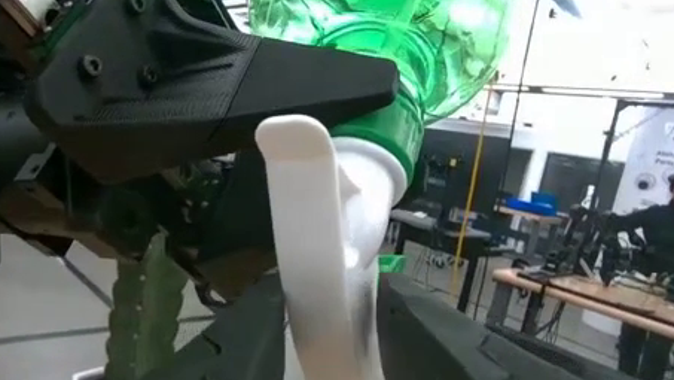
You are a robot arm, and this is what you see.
Q: Looking at this photo, what's the depth of the spot at [500, 373] in m?
A: Estimated at 0.06 metres.
Q: In this picture, how far from the camera is the spot at [195, 194] in m?
A: Looks like 0.17 metres.
Q: Camera-to-spot at [624, 318] range in m?
A: It's about 2.19 metres away.
Q: Please identify which of the spot at [467, 228] and the spot at [106, 14] is nearest the camera.
A: The spot at [106, 14] is closer.
